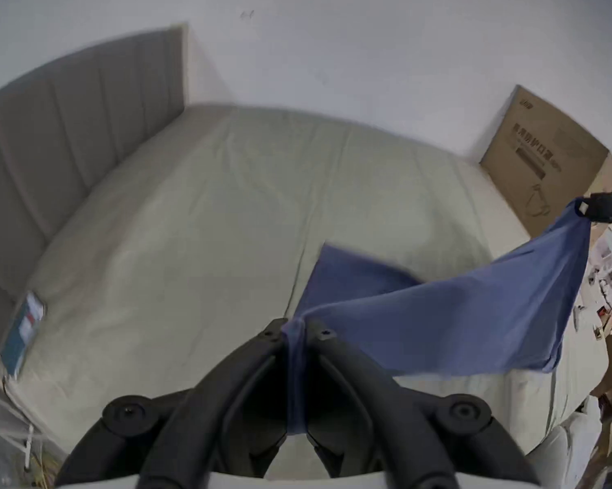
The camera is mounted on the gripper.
| front-most of pixel 434,153, pixel 287,289 | pixel 287,289 |
| pixel 124,374 depth (from camera) | 23 centimeters |
| estimated depth of pixel 306,164 | 61 centimeters |
